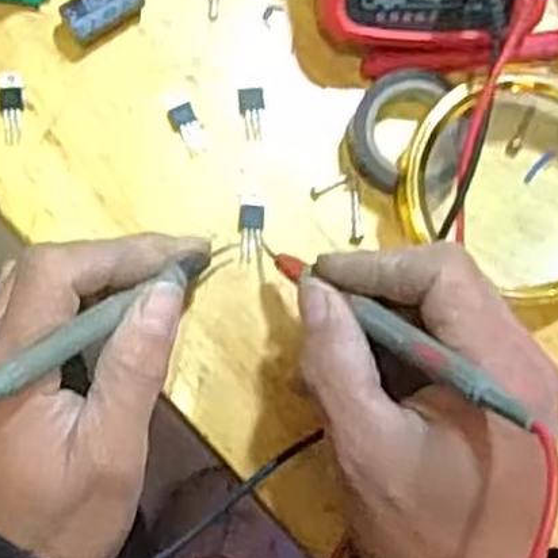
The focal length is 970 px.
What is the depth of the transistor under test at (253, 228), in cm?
39.6
